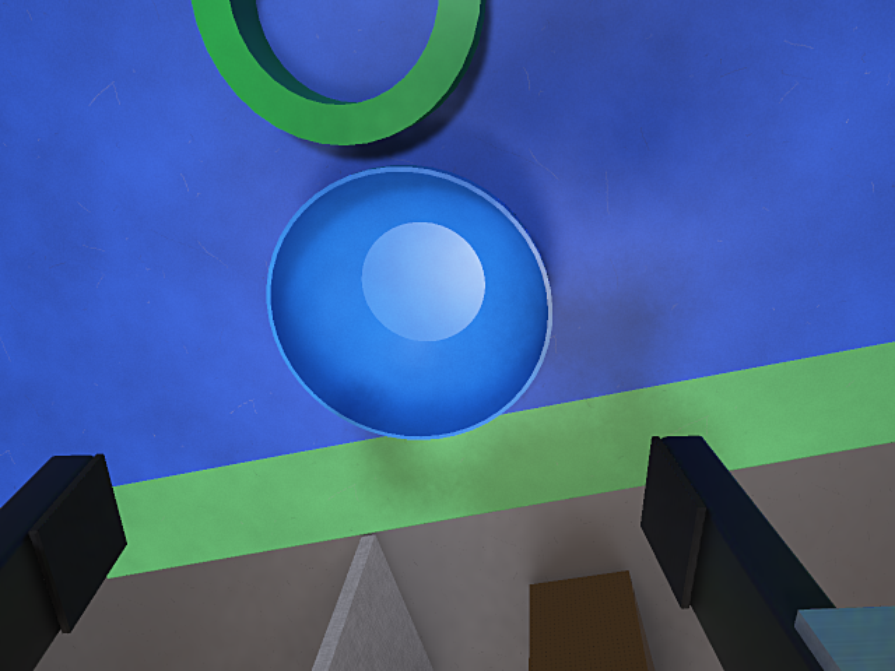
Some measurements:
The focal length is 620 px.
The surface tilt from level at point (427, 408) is 66°.
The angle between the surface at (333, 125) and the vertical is 90°.
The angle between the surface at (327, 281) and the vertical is 51°.
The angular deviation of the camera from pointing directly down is 24°.
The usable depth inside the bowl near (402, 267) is 1.6 in.
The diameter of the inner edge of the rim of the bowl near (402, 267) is 4.3 in.
